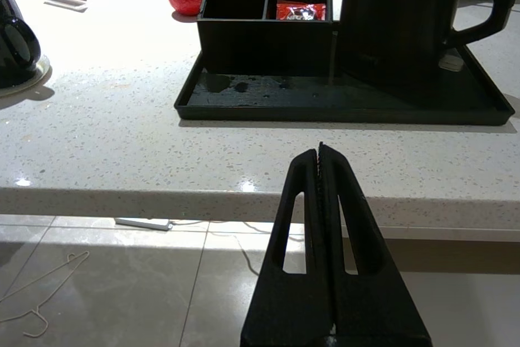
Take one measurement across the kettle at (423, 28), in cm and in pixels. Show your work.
True size ≈ 17.1 cm
Edges: (338, 28), (502, 28)
Apparent size = 502 - 338 = 164 px
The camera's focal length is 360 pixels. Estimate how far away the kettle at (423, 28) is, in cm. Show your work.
Depth = focal length × true size / apparent size = 360 × 17.1 / 164 = 37.5 cm
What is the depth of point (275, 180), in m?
0.30
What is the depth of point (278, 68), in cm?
43.5
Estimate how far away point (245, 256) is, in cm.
113.5
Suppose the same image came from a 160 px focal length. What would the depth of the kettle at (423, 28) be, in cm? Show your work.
Depth = focal length × true size / apparent size = 160 × 17.1 / 164 = 16.7 cm
